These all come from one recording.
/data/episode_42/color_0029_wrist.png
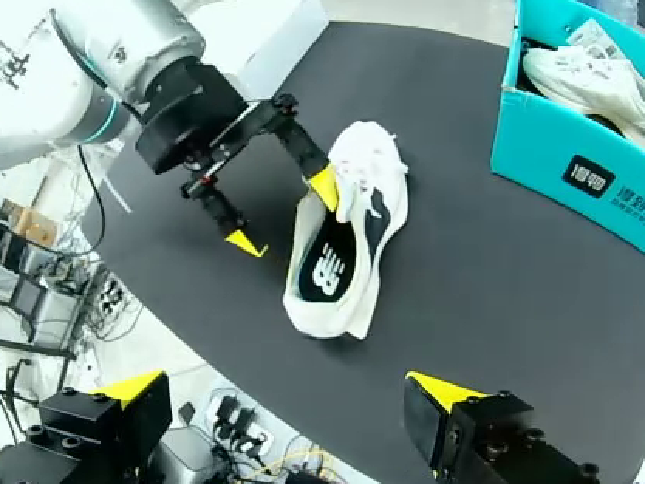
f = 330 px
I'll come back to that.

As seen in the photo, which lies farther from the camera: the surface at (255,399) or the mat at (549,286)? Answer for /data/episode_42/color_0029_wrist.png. The surface at (255,399)
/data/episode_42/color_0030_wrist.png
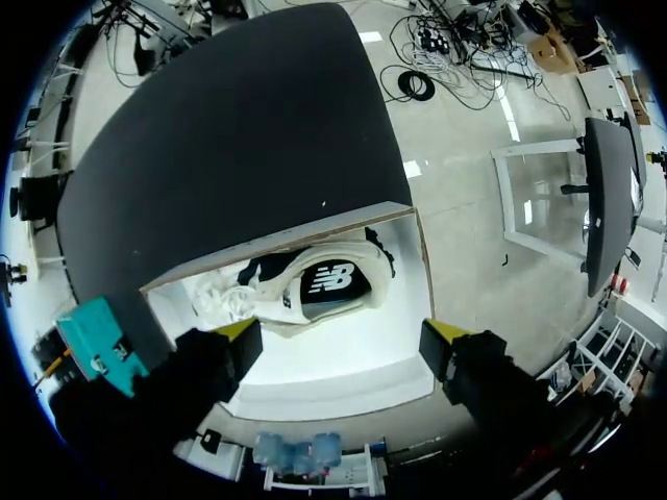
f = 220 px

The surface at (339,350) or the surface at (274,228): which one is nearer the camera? The surface at (274,228)
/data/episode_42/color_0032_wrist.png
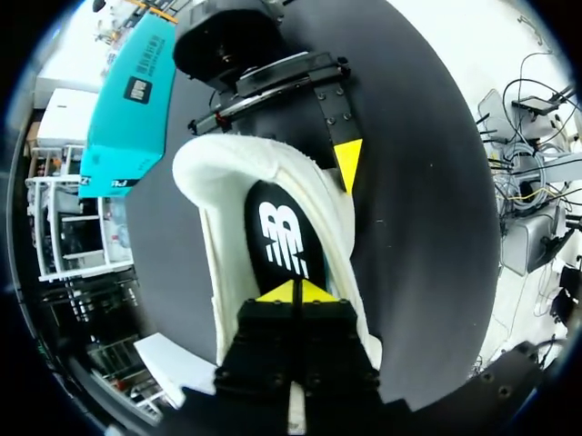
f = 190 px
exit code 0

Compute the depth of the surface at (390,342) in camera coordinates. 143 mm
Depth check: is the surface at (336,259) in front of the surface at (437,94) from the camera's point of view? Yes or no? Yes
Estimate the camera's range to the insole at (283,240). 129 mm
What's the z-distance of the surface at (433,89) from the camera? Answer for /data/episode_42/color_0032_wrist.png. 114 mm
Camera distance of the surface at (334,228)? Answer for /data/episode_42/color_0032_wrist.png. 93 mm
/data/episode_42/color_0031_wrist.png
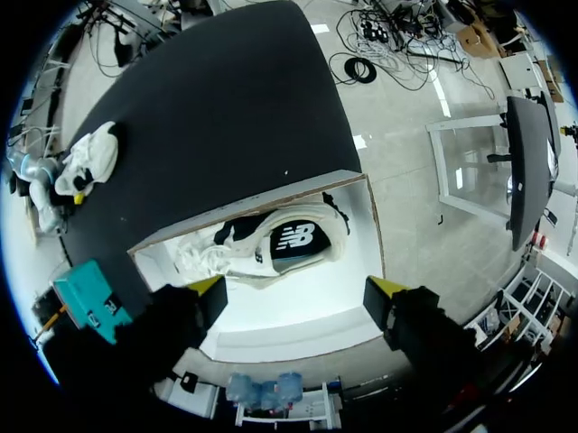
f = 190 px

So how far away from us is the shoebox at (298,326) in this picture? 364 mm
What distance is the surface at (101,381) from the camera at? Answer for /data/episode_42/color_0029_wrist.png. 1414 mm
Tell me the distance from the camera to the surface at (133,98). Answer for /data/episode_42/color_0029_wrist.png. 240 mm
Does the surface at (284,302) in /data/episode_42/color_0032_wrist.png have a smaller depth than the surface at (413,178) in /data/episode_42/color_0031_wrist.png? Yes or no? Yes
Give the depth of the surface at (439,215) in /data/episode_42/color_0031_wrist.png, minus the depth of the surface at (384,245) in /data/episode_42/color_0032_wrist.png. 995 mm
